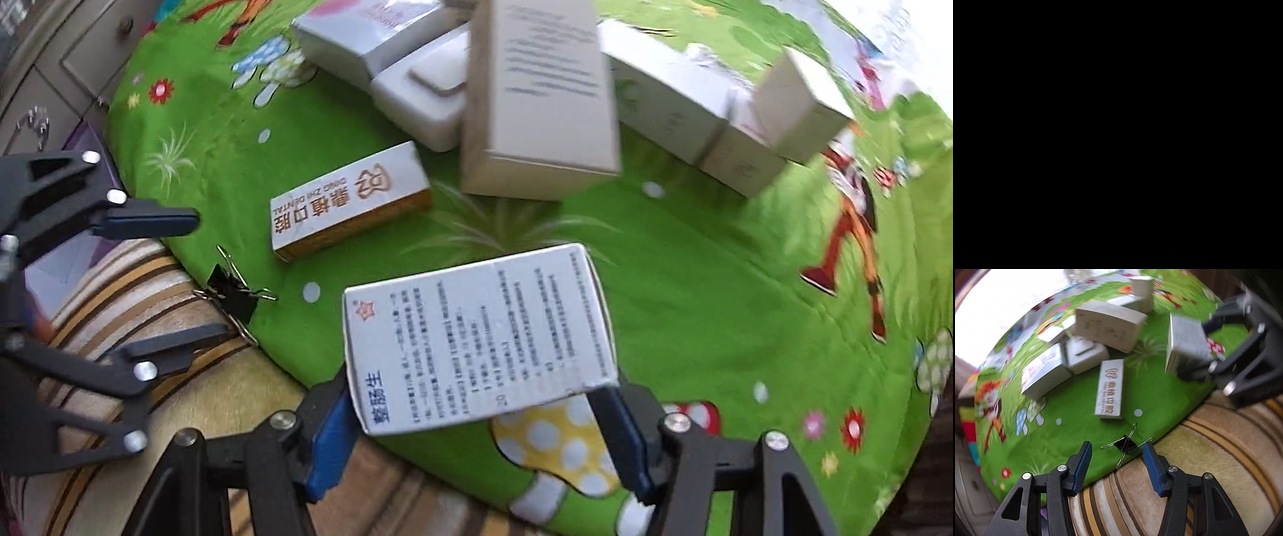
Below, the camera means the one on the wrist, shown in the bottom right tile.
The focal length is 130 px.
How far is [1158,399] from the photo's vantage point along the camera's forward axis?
0.494 ft

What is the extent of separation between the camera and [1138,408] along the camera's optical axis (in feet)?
0.50

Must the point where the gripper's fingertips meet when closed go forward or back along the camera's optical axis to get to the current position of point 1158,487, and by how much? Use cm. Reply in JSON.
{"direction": "back", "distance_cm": 6.7}

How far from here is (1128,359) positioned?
0.18m

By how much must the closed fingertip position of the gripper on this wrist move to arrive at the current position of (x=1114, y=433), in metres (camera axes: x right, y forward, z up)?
(-0.002, 0.019, 0.008)

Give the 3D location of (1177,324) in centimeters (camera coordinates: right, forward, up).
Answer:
(6.5, 10.0, 9.3)

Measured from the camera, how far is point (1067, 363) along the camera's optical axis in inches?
6.81

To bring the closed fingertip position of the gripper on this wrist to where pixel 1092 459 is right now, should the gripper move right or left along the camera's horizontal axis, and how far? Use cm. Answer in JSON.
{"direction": "left", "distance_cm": 3.0}

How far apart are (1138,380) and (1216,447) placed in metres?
0.12

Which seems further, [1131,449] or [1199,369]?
[1131,449]

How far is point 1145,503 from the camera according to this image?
0.09m

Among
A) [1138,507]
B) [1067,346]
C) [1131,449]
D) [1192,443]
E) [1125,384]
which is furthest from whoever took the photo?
[1067,346]

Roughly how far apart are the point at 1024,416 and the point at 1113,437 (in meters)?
0.18

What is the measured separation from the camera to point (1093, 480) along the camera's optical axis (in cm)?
13.9

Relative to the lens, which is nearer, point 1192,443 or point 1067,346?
point 1192,443

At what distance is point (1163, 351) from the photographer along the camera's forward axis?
0.557 ft

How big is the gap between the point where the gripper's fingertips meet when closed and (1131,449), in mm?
19

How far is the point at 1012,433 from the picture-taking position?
19.1cm

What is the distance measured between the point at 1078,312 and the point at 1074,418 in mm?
152

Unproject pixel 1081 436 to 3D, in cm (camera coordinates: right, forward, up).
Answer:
(-4.6, 15.7, -3.3)

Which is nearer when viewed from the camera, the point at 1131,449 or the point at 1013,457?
the point at 1131,449

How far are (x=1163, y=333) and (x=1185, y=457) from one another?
197mm

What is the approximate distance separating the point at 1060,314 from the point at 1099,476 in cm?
47.0

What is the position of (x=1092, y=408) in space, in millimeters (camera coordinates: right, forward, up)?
(-33, 166, 4)

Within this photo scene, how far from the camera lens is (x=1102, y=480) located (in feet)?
0.45

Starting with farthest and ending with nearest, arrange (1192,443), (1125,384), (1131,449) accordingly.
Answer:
1. (1125,384)
2. (1131,449)
3. (1192,443)

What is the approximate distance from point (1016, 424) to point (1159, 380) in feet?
0.87
